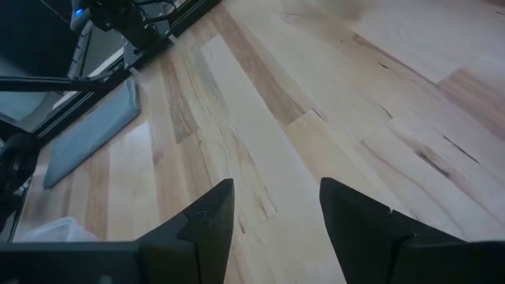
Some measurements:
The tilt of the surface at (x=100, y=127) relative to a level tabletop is 3 degrees.
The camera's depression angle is 47 degrees.
